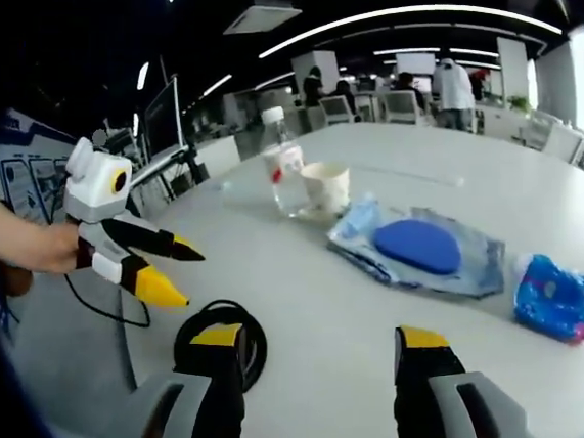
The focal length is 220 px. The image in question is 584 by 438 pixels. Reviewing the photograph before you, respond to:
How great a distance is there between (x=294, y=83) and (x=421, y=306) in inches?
230.80

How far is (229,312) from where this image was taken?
21.2 centimetres

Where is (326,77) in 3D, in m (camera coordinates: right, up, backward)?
(0.703, 3.314, -4.210)

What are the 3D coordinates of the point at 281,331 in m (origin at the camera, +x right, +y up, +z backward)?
(-0.012, -0.107, -0.188)

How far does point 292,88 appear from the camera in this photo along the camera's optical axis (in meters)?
4.839

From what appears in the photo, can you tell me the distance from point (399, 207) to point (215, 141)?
2236mm

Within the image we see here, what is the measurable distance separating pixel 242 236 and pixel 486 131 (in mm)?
3059

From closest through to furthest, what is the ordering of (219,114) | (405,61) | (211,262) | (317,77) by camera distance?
(211,262), (405,61), (317,77), (219,114)

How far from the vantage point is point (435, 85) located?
5.896ft

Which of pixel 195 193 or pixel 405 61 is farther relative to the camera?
pixel 405 61

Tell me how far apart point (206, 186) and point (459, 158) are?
77.2cm

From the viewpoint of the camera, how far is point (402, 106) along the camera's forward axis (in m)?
2.050

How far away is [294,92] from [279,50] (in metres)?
1.267

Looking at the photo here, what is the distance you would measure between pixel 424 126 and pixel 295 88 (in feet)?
16.502

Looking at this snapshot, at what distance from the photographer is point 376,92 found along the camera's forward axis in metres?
2.925

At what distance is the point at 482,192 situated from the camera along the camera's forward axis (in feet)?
0.921

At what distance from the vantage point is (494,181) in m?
0.299

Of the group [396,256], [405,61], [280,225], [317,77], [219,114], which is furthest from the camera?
[219,114]

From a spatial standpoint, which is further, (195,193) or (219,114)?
(219,114)

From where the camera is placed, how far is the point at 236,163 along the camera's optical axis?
7.124ft

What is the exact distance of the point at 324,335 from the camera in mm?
172

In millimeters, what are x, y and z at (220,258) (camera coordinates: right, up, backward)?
(-111, -59, -317)

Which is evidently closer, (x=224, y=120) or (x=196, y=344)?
(x=196, y=344)
